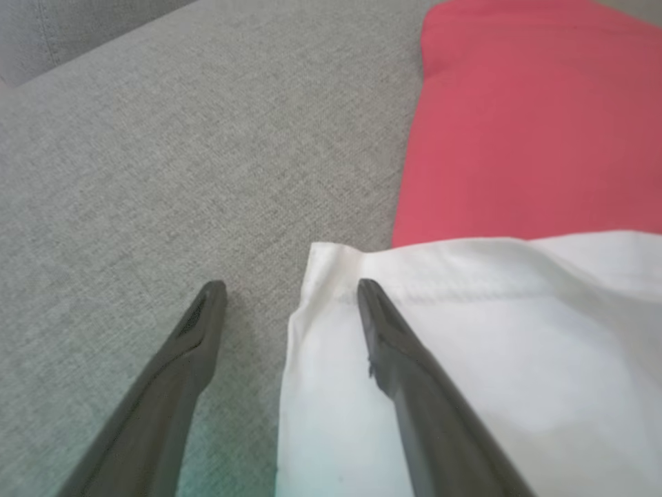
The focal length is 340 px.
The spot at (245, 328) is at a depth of 4.2 in.
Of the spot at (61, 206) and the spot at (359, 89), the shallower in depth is the spot at (61, 206).
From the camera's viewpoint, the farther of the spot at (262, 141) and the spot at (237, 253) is the spot at (262, 141).
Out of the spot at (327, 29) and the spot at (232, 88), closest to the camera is the spot at (232, 88).
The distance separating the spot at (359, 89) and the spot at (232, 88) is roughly 2.3 in.
